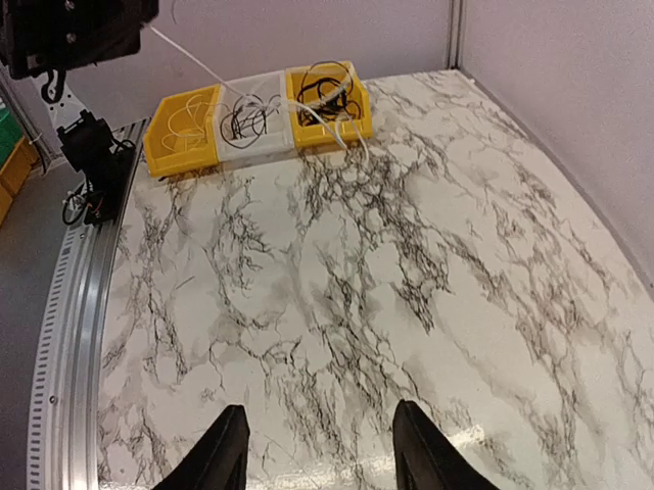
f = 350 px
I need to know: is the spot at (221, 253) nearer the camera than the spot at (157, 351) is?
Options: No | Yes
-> No
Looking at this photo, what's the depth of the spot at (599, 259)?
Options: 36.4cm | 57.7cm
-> 36.4cm
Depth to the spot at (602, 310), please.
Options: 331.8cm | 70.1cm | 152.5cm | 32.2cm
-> 32.2cm
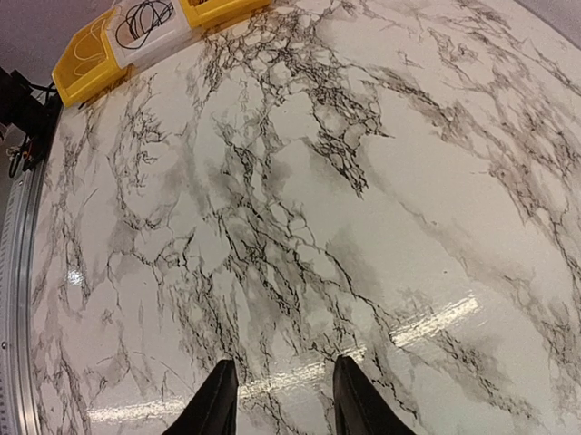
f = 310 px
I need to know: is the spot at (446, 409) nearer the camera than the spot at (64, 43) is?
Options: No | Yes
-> Yes
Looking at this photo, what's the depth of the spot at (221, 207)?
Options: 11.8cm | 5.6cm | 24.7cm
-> 24.7cm
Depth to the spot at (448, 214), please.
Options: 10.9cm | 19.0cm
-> 19.0cm
